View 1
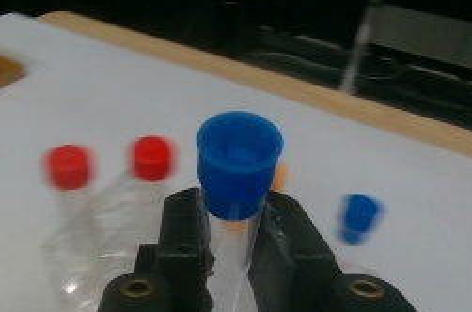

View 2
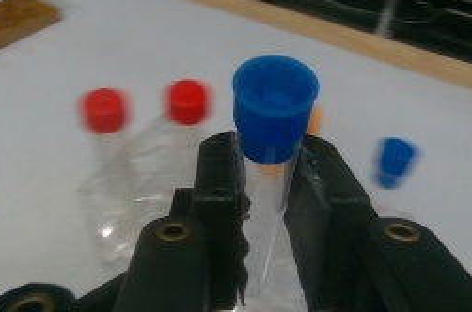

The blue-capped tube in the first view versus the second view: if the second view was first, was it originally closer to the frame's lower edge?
No.
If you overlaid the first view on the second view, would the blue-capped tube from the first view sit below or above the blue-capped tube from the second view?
Below.
